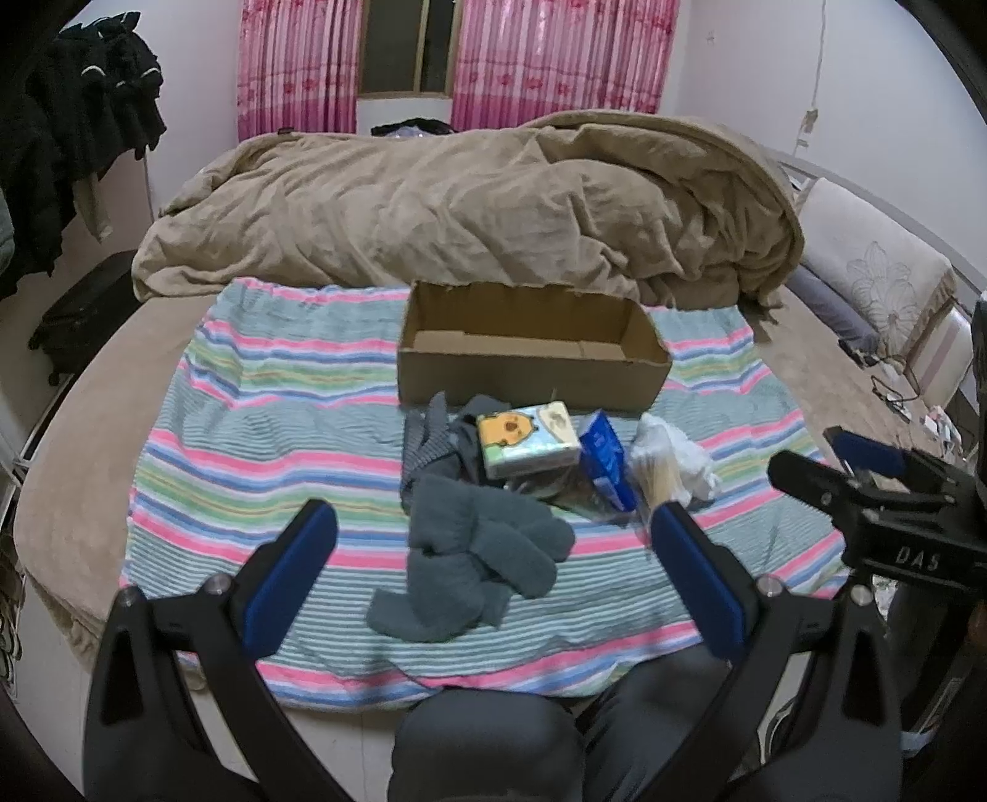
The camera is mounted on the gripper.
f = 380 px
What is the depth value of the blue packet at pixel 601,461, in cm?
Roughly 25.8 cm.
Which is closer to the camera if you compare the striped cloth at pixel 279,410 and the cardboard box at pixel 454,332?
The striped cloth.
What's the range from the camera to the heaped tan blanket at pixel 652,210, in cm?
It's about 47.9 cm away.
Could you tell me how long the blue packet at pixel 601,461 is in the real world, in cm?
around 7.3 cm
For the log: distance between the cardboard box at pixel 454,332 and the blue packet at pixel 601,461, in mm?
It's about 242 mm.
